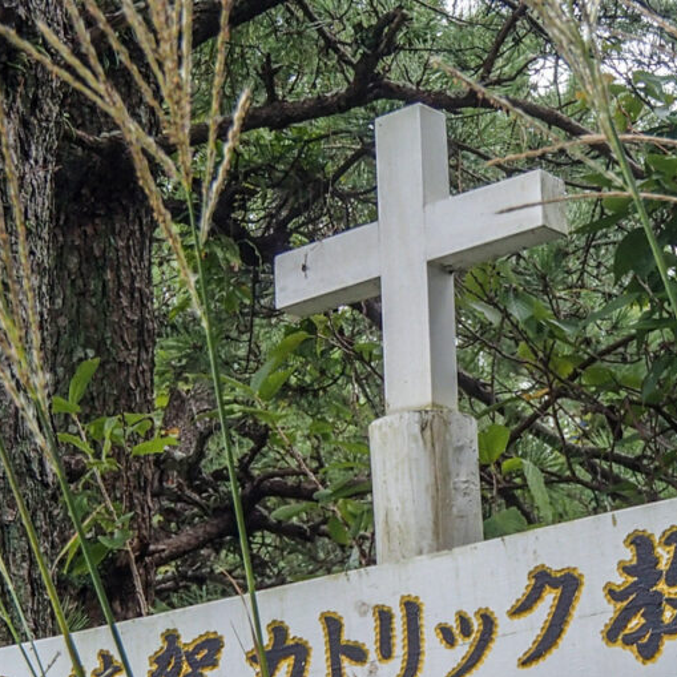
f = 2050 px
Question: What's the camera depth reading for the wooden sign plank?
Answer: 2.26m

